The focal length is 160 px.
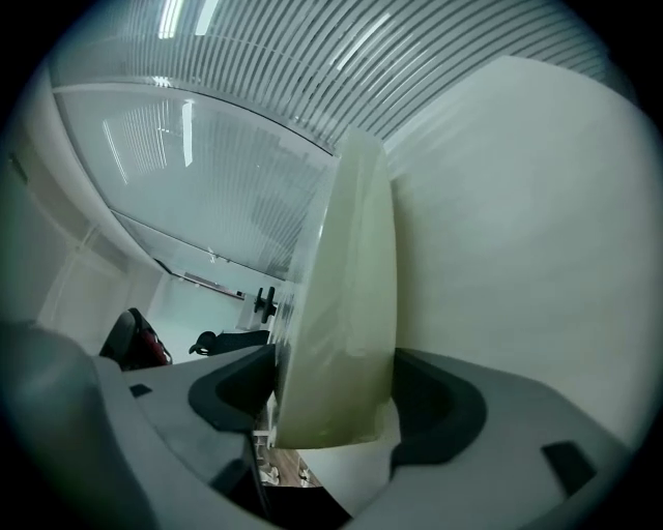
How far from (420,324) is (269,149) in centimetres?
53.5

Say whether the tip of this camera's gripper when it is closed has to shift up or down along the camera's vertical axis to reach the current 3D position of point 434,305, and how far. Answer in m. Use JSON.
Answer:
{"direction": "up", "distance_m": 0.021}

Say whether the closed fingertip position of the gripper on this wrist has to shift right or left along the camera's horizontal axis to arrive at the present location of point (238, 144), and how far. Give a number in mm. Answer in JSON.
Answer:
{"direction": "left", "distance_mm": 275}

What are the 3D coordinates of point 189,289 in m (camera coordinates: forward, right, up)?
(2.216, -2.590, -0.401)

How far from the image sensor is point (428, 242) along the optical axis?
0.459ft

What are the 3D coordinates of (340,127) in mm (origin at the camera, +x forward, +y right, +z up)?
(313, 18, 347)

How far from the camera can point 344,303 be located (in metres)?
0.078

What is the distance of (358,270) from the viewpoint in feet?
0.289

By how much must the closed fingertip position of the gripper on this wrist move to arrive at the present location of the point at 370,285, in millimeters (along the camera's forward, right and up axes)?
(-20, 28, 43)

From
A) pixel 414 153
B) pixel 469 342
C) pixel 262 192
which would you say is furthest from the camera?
pixel 262 192

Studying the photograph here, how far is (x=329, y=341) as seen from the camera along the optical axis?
0.068m

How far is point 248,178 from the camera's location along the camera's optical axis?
468mm

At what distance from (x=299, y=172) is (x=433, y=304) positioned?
1.642 feet

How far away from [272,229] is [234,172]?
12.31 inches

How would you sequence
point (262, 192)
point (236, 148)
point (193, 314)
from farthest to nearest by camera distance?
point (193, 314)
point (262, 192)
point (236, 148)

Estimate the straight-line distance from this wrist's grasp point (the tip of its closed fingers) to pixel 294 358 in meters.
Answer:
0.048

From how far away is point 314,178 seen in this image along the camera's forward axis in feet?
1.509

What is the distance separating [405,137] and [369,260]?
1.000 ft

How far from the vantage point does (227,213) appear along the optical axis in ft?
2.087

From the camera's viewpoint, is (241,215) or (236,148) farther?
(241,215)

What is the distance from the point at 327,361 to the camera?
64 millimetres

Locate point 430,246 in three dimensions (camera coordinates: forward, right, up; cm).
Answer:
(13.6, 9.4, 1.9)

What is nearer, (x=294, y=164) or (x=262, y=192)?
(x=294, y=164)

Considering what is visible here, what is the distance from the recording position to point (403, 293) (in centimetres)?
14.7

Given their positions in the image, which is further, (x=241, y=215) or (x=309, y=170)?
(x=241, y=215)

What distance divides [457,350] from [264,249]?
0.961 meters

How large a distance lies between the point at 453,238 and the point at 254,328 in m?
1.627
